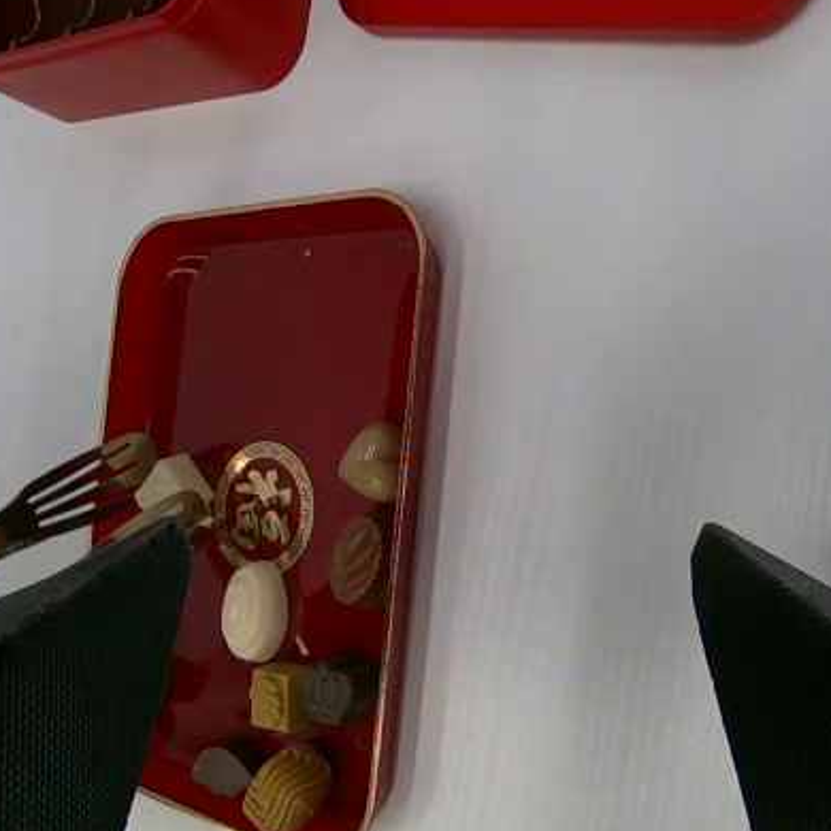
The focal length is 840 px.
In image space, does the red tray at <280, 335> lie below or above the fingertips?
Above.

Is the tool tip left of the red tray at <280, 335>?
No.

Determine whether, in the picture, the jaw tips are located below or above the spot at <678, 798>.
Above.

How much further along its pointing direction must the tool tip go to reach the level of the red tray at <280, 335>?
16.8 cm.

